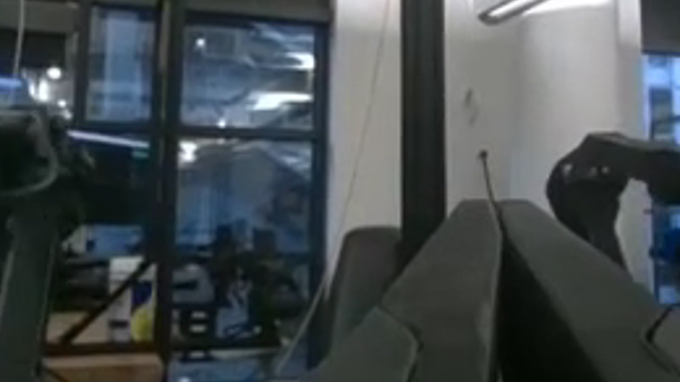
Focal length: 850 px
The spot at column 336, row 187 and the spot at column 589, row 45: distance (feet)? Use a full sentence.
Between the spot at column 336, row 187 and the spot at column 589, row 45, the distance is 5.4 ft.
Can you estimate how far the spot at column 87, row 56 is from the spot at column 472, row 17 (feet)? Use a full sentence.
Measured in 3D, the distance from the spot at column 472, row 17 to the spot at column 87, row 56 is 6.9 ft.
Work out how far the spot at column 634, row 40 is from the camera's viewpoint. Answer in feet. Use a full sentence.
Along the camera's viewing axis, the spot at column 634, row 40 is 15.4 ft out.
